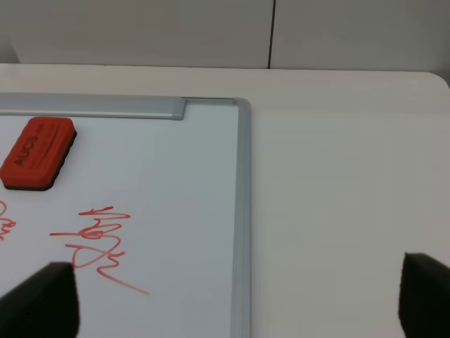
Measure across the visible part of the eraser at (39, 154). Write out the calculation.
True size ≈ 6.3 cm
Edge pixels: (15, 142), (62, 165)
Apparent size = √((62 - 15)² + (165 - 142)²) = 52 px
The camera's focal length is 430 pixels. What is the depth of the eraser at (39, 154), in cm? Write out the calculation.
Depth = focal length × true size / apparent size = 430 × 6.3 / 52 = 52.1 cm
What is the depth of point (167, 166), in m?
0.510
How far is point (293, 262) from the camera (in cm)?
42.2
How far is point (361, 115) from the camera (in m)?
0.581
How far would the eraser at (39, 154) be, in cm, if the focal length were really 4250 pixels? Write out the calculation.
Depth = focal length × true size / apparent size = 4250 × 6.3 / 52 = 514.9 cm
